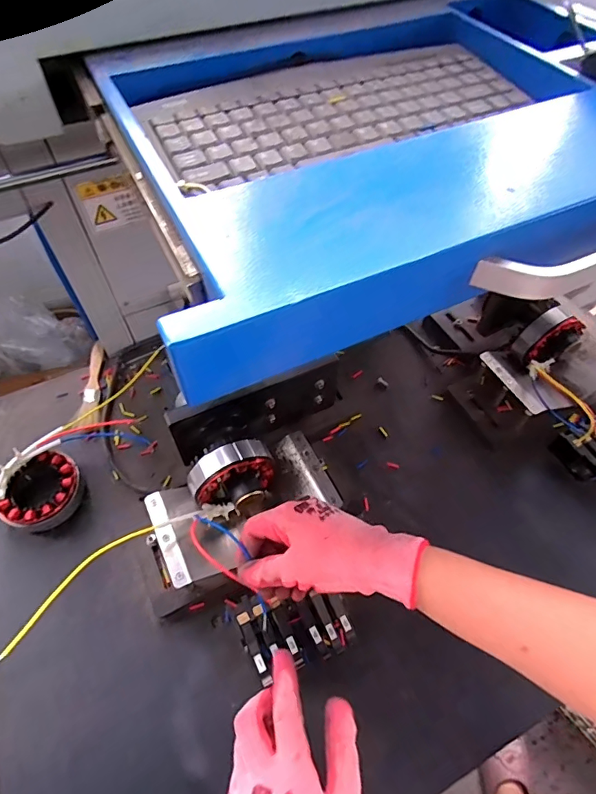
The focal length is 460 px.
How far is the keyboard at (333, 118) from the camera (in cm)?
35.3
